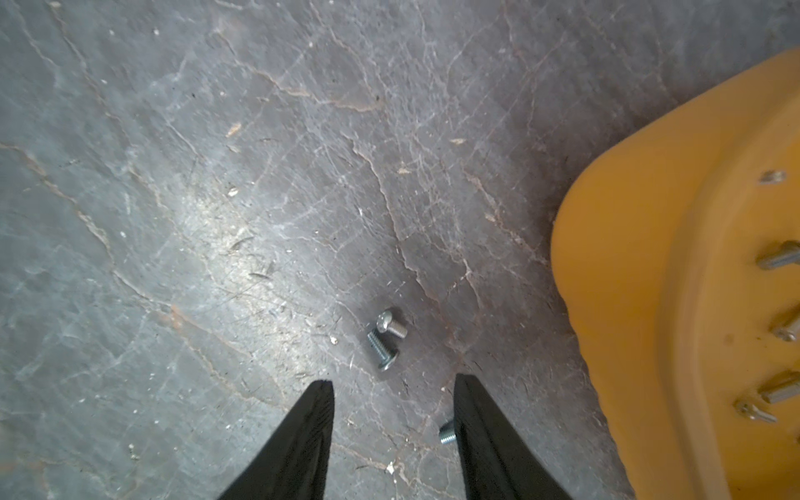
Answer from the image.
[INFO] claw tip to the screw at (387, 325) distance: 3.4 centimetres
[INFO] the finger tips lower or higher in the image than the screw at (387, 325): lower
